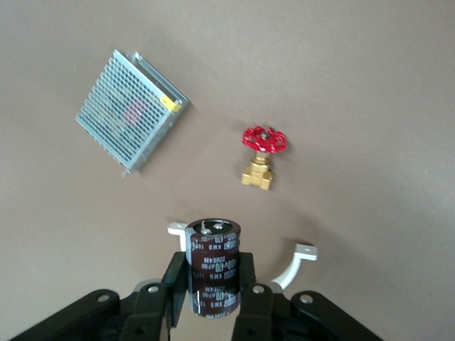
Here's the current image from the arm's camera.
Input: Looking at the picture, what's the actual width of the dark electrolytic capacitor in cm?
Output: 2.6 cm
Input: Okay, and how long is the dark electrolytic capacitor in cm?
Output: 5.2 cm
